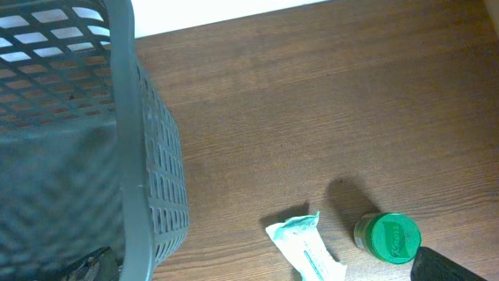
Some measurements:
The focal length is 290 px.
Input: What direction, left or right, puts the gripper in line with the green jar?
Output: Right
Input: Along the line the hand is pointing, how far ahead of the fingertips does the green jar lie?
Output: 8.7 inches
